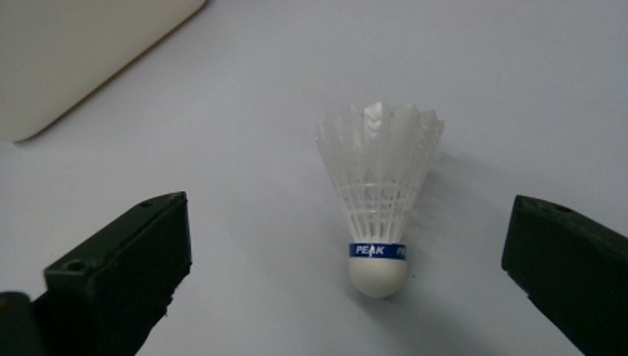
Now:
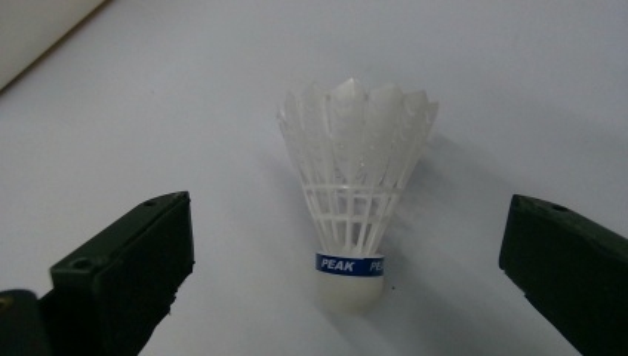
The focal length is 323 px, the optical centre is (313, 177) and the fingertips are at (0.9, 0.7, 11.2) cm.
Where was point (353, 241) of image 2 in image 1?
[381, 231]
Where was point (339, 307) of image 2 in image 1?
[371, 287]
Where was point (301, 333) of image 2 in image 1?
[336, 317]
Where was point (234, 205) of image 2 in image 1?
[270, 213]
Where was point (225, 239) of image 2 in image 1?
[263, 242]
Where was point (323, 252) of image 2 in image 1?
[356, 242]
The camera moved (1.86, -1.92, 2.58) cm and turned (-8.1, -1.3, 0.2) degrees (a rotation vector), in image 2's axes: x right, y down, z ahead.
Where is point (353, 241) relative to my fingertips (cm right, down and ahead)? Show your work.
Match in image 1: (381, 231)
Lens distortion: small
Without the rotation = (381, 231) rotated by (8.1, 1.3, -0.2) degrees = (388, 185)
Parallax in y = 185 - 241 = -56 px
Pixels from centre = 185 - 177 = 8 px
Depth = (focal length * move down - pixels from centre * move ahead) / parallax = (323 * (-1.92) - 8 * 2.58) / (-56) = (-620.16 - 20.64) / (-56) = -640.8 / (-56) = 11.4 cm
Right of the camera = (x - centre x) * depth / focal length = (353 - 313) * 11.4 / 323 = 1.4 cm
Down from the camera = (y - centre y) * depth / focal length = (241 - 177) * 11.4 / 323 = 2.3 cm
Offset = (right, down, depth) - fingertips = (1.4, 2.3, 11.4) - (0.9, 0.7, 11.2) = (0.5, 1.6, 0.2) cm
Between the fingers? maybe
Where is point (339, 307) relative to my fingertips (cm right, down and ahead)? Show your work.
Match in image 1: (371, 287)
Lens distortion: small
Without the rotation = (371, 287) rotated by (8.1, 1.3, -0.2) degrees = (377, 238)
Parallax in y = 238 - 307 = -69 px
Pixels from centre = 238 - 177 = 61 px
Depth = (focal length * move down - pixels from centre * move ahead) / parallax = (323 * (-1.92) - 61 * 2.58) / (-69) = (-620.16 - 157.38) / (-69) = -777.54 / (-69) = 11.3 cm
Right of the camera = (x - centre x) * depth / focal length = (339 - 313) * 11.3 / 323 = 0.9 cm
Down from the camera = (y - centre y) * depth / focal length = (307 - 177) * 11.3 / 323 = 4.5 cm
Offset = (right, down, depth) - fingertips = (0.9, 4.5, 11.3) - (0.9, 0.7, 11.2) = (0.0, 3.8, 0.1) cm
Between the fingers? no
